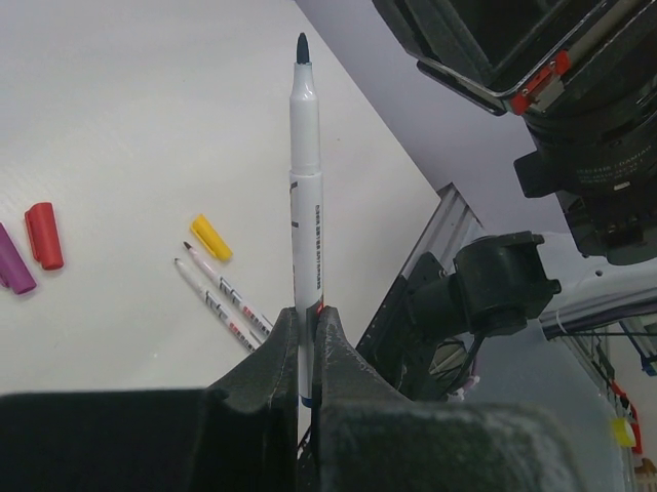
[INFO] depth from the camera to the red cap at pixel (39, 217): 24cm
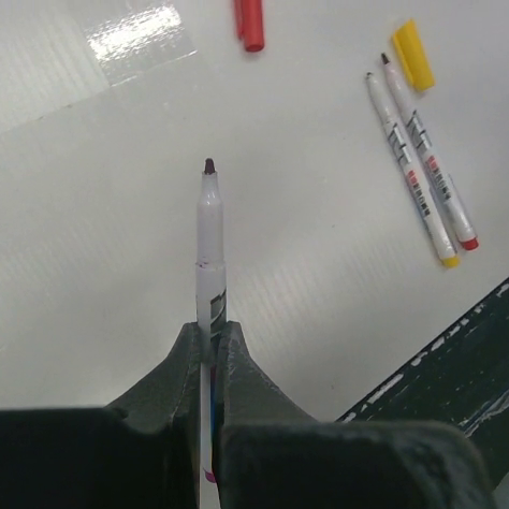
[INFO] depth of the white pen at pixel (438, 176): 26cm
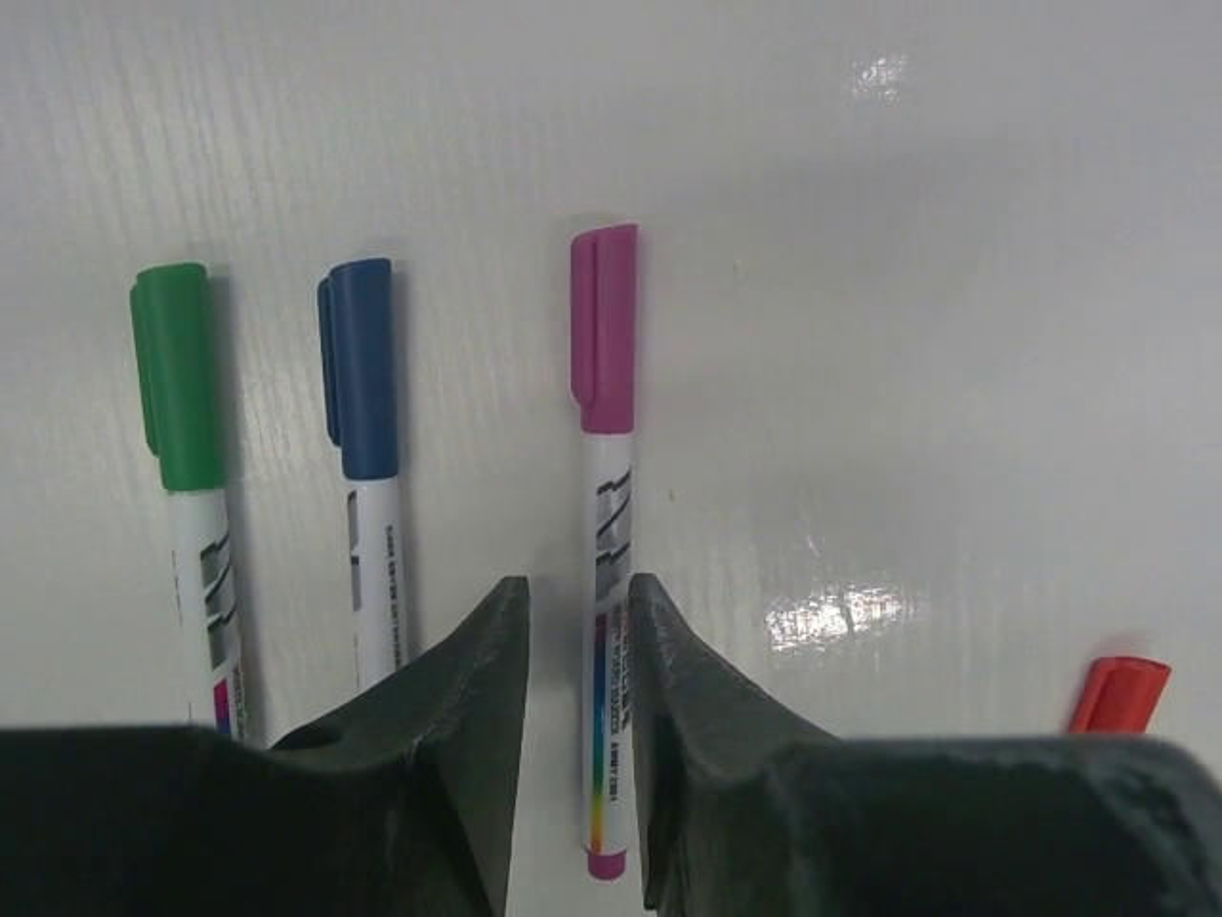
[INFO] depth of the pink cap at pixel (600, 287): 14cm
